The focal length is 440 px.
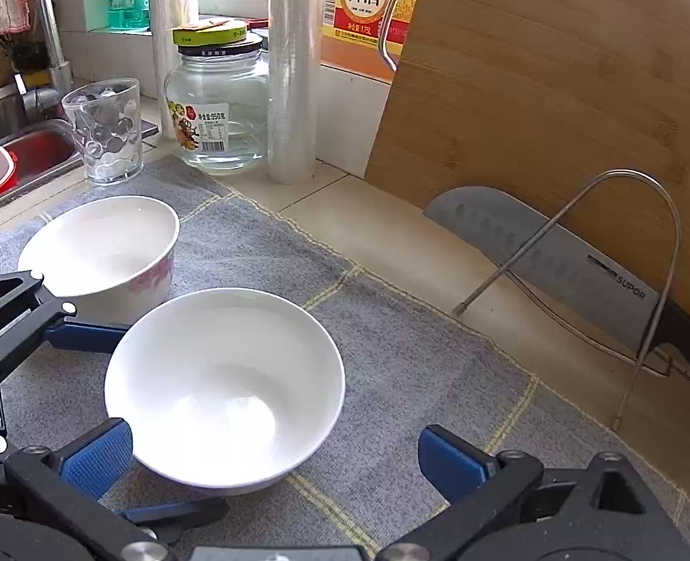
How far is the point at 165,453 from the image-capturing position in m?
0.181

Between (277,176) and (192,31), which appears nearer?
(192,31)

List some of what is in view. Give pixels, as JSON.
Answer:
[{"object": "dimpled clear drinking glass", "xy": [107, 130]}]

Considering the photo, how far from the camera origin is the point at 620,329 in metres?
0.254

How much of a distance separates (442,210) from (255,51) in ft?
0.801

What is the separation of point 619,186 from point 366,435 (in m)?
0.219

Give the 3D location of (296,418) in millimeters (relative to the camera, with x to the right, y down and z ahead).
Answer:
(-23, 68, 213)

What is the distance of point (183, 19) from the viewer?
407mm

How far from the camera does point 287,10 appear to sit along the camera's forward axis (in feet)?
1.070

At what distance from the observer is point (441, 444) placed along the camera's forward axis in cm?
11.7

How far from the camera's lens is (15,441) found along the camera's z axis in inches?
7.68

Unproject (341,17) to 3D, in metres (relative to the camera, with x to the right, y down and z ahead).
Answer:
(0.006, -0.253, 0.375)

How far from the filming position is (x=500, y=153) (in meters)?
0.279

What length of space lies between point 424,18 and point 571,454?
30.6 centimetres

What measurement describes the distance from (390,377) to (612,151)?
20.6 centimetres

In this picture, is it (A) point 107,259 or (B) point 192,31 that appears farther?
(B) point 192,31

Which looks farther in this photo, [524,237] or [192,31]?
[192,31]

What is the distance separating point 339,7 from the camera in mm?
371
